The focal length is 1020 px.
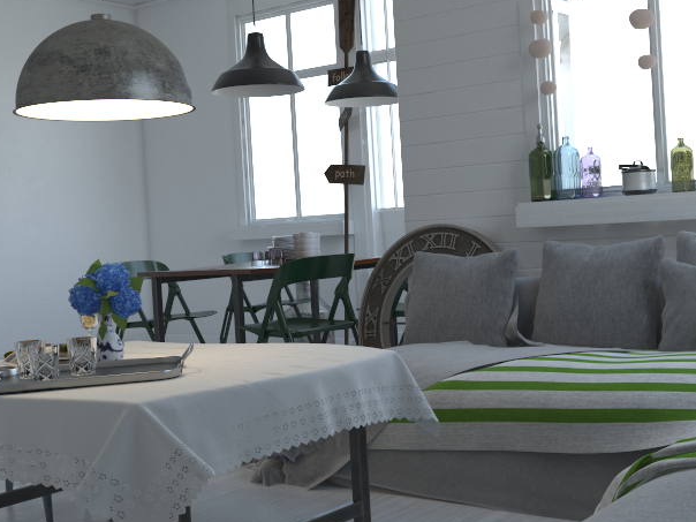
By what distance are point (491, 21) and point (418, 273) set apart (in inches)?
58.4

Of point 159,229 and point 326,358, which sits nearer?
point 326,358

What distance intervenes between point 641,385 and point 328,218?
6068 millimetres

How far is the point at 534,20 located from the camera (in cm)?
523

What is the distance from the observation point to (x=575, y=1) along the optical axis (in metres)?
5.32

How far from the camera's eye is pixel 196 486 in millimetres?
2753

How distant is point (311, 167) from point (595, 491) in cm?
637

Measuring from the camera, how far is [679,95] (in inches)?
196

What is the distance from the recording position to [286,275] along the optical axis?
5.94m

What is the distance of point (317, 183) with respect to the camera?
9.70 meters

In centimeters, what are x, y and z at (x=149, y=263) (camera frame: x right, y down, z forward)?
(-149, 1, 787)

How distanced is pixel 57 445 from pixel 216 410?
446mm

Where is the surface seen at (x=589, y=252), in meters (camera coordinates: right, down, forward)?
(1.15, -0.04, 4.81)

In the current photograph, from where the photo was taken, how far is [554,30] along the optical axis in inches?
213

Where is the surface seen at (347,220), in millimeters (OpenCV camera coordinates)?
(-2, -360, 9118)

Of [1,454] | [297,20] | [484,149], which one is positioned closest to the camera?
[1,454]

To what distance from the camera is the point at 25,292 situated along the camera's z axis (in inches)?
398

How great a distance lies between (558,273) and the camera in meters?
4.83

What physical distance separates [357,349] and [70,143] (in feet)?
25.0

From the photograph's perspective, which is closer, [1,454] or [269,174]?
[1,454]

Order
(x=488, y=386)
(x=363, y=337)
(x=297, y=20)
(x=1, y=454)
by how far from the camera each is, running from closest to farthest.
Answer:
1. (x=1, y=454)
2. (x=488, y=386)
3. (x=363, y=337)
4. (x=297, y=20)

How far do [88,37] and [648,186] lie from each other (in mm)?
2831

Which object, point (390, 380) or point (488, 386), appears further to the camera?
point (488, 386)
